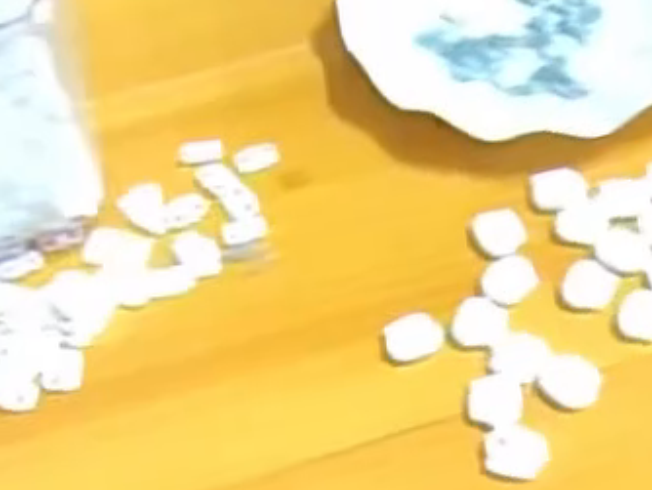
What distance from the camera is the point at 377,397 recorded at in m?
0.498

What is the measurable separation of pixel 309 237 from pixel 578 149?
0.416ft

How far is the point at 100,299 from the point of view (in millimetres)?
550

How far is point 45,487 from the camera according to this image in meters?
0.505

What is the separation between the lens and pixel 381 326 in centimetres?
51.5

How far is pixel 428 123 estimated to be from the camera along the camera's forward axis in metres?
0.568

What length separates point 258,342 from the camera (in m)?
0.525

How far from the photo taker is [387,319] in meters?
0.516

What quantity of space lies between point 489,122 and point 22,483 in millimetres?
252

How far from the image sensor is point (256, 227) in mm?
559

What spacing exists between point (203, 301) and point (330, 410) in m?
0.081

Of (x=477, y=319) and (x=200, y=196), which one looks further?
(x=200, y=196)

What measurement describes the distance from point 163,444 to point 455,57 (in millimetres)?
228

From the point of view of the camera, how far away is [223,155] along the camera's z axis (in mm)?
585

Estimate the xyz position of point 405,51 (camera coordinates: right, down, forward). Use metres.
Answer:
(0.038, -0.092, 0.591)

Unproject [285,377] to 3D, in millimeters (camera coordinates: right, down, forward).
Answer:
(-16, 55, 513)

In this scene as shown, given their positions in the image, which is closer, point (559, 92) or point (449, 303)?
point (449, 303)

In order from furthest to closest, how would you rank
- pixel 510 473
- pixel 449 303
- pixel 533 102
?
1. pixel 533 102
2. pixel 449 303
3. pixel 510 473

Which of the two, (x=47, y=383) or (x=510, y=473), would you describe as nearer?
(x=510, y=473)

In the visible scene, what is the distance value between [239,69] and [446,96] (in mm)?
115

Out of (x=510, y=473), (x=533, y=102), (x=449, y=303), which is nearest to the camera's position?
(x=510, y=473)

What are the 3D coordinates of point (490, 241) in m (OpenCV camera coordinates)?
(0.071, -0.002, 0.528)

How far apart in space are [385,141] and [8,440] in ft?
0.680
